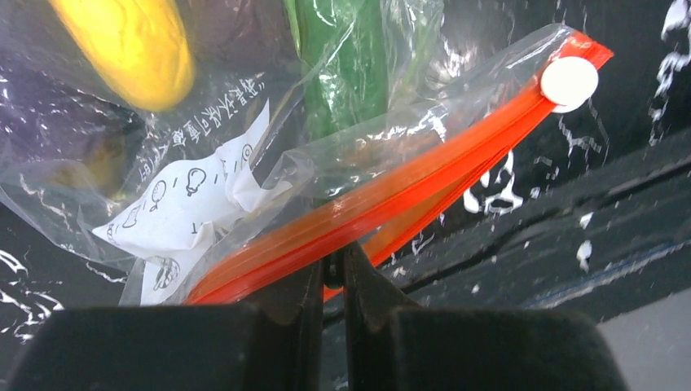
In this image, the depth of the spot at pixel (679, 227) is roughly 276 mm.
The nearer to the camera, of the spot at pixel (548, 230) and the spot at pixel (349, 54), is the spot at pixel (349, 54).
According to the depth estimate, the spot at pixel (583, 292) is 293 mm from the camera.
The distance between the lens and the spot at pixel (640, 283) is 295 mm.
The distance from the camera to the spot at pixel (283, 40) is 167 mm.
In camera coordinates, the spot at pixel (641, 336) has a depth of 324 mm.
